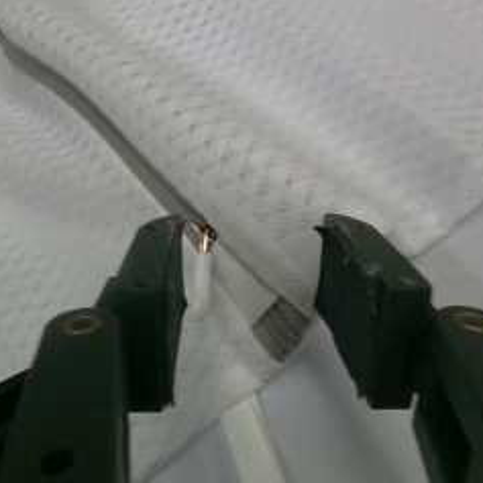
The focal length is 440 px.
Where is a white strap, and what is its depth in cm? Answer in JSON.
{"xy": [251, 443], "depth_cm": 12.4}
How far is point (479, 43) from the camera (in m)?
0.159
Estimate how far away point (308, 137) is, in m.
0.157
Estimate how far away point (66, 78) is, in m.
0.167
